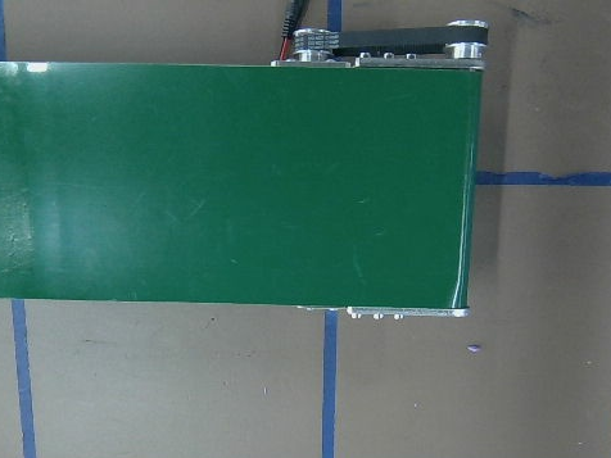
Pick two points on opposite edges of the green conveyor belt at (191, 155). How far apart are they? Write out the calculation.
True span ≈ 14.7 cm
Edge pixels: (191, 65), (191, 301)
Span in pixels = 301 - 65 = 236 px
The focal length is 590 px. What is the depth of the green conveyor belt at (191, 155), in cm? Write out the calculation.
Depth = focal length · true span / span in pixels = 590 · 14.7 / 236 = 36.8 cm
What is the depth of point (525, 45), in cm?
42.7
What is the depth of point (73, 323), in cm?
46.8
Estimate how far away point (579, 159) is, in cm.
44.2
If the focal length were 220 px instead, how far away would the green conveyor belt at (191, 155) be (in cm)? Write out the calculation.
Depth = focal length · true span / span in pixels = 220 · 14.7 / 236 = 13.7 cm
